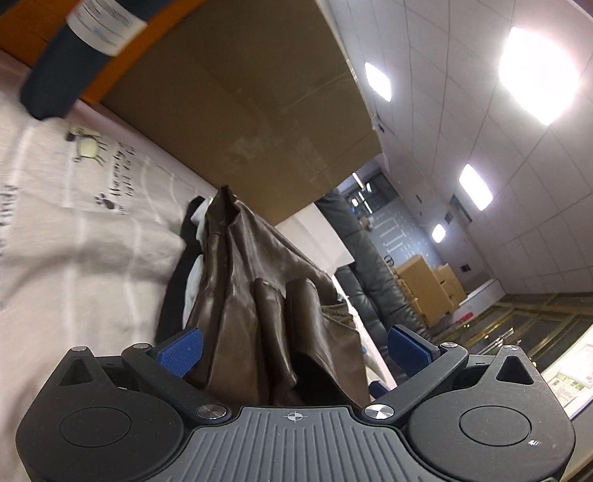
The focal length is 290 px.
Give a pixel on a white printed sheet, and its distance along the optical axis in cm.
(x=65, y=225), 12.3 cm
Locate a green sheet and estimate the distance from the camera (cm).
Not visible
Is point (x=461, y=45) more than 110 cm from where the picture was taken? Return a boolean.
True
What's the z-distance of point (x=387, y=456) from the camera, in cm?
About 4.2 cm
